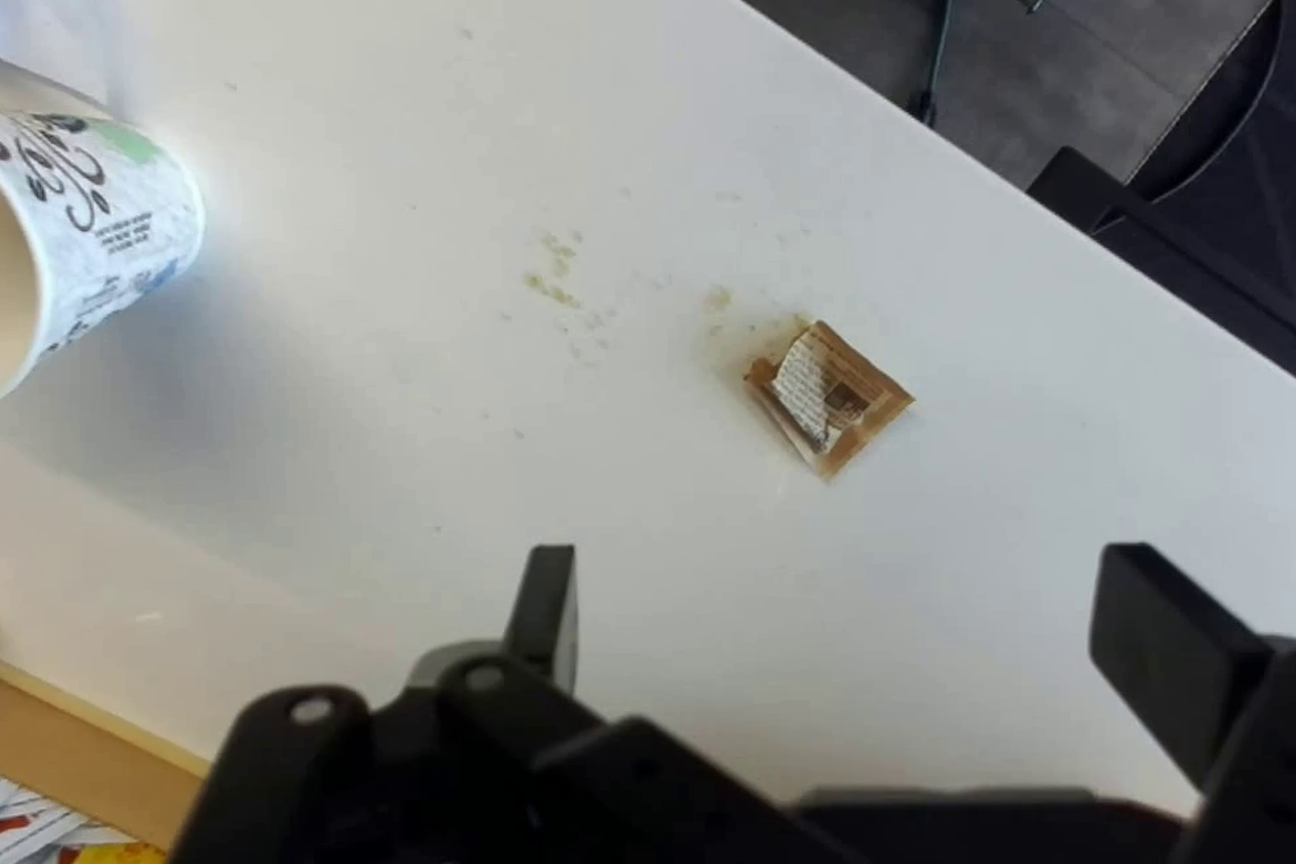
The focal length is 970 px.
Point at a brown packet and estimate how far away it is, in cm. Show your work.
Pixel: (825, 391)
Endpoints: (786, 351), (869, 440)
Size in pixels = √((869 - 786)² + (440 - 351)²) = 122 px
Real size ≈ 4.8 cm
Distance from the camera = focal length × real size / size in pixels = 970 × 4.8 / 122 = 38.2 cm
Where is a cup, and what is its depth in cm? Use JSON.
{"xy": [21, 177], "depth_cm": 25.6}
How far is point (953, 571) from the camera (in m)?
0.396
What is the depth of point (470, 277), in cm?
36.5
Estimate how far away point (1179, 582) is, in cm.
14.1
